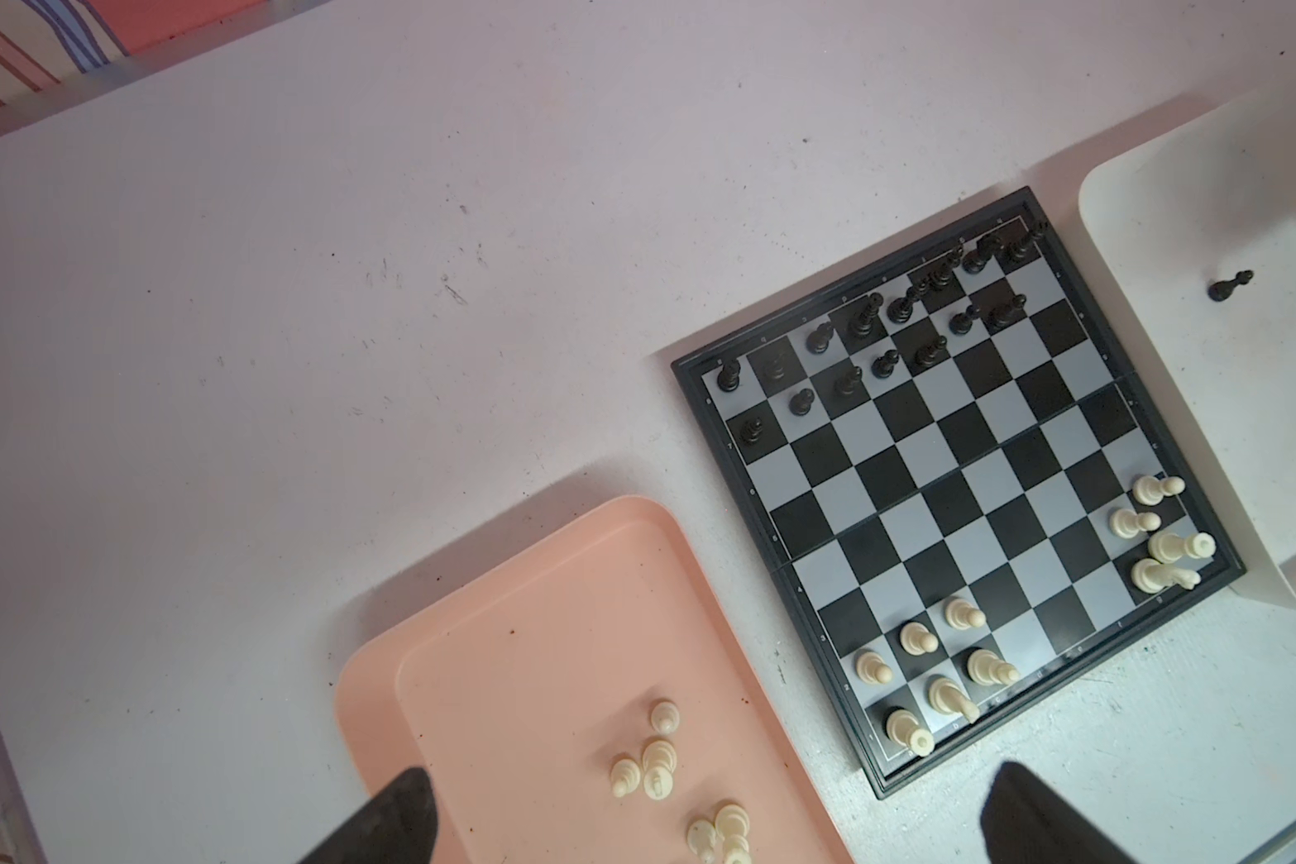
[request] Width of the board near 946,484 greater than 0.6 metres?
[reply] No.
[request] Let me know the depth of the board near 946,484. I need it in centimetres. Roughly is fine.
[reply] 32
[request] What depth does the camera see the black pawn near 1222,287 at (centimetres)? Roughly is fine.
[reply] 35
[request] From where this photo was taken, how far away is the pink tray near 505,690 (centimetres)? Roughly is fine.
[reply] 31
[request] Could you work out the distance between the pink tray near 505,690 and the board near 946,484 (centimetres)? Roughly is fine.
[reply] 27
